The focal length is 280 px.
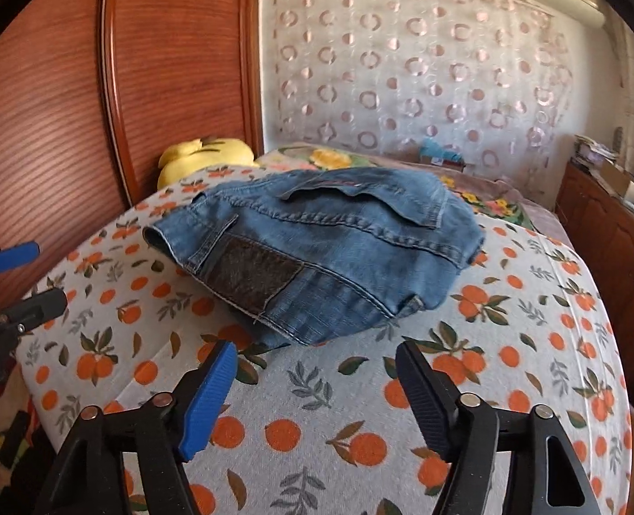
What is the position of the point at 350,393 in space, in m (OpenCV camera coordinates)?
(0.022, 0.086, 0.160)

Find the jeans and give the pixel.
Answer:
(331, 255)

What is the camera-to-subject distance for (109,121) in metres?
0.556

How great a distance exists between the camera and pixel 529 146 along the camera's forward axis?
1.373 metres

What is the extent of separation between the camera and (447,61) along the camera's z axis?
1.349 m

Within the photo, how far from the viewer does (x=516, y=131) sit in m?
1.375

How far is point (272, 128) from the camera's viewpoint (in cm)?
208.3

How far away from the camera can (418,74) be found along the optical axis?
1.481 m

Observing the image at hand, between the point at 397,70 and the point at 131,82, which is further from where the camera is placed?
the point at 397,70

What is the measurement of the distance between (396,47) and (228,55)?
46.35 inches

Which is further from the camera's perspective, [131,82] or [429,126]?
[429,126]

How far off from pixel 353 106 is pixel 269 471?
2061 millimetres

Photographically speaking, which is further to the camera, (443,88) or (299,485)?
(443,88)

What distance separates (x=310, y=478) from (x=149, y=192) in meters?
0.914

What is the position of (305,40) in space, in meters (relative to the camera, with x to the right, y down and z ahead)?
(-0.085, -1.607, 1.583)

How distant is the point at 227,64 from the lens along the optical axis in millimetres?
916

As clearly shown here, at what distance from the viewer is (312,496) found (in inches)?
4.26

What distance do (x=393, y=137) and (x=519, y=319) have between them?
187.9 centimetres
